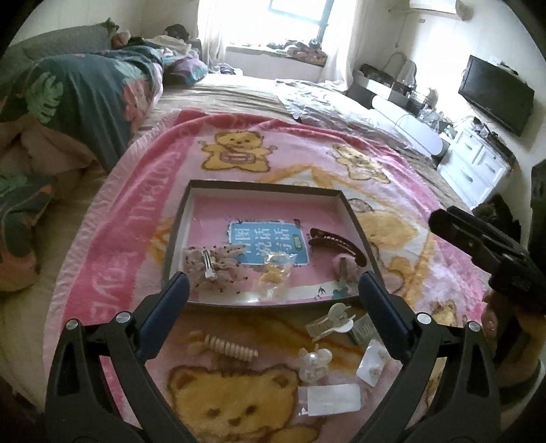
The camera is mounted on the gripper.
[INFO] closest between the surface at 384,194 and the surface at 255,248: The surface at 255,248.
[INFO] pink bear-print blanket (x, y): 143,191
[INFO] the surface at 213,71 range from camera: 181.3 cm.
